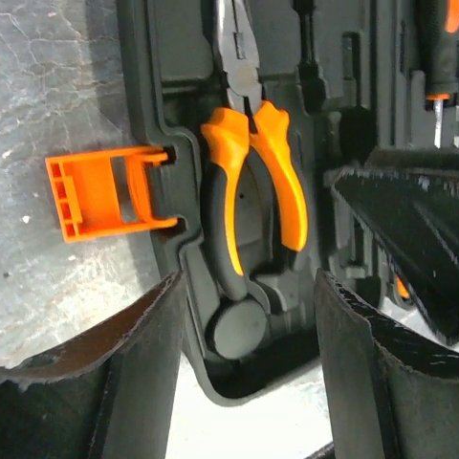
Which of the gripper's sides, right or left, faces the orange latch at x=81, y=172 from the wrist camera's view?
Left.
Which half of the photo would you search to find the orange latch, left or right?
Left.
